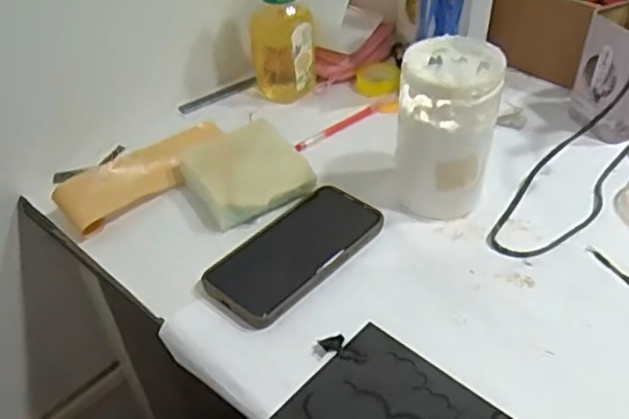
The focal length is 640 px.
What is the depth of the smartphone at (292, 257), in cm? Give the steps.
Opposite edges: (225, 307), (358, 199)
Actual size across the line of sight: about 15.2 cm
Apparent size = sqrt((358 - 225)^2 + (307 - 199)^2) = 171 px
Distance = focal length * actual size / apparent size = 640 * 15.2 / 171 = 56.9 cm
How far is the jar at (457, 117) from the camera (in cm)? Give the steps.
Opposite edges: (457, 35), (437, 219)
Actual size across the line of sight: about 16.6 cm
Apparent size = sqrt((457 - 437)^2 + (219 - 35)^2) = 185 px
Distance = focal length * actual size / apparent size = 640 * 16.6 / 185 = 57.4 cm
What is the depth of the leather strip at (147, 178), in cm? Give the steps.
Opposite edges: (63, 214), (219, 129)
Actual size across the line of sight: about 17.9 cm
Apparent size = sqrt((219 - 63)^2 + (214 - 129)^2) = 178 px
Distance = focal length * actual size / apparent size = 640 * 17.9 / 178 = 64.4 cm
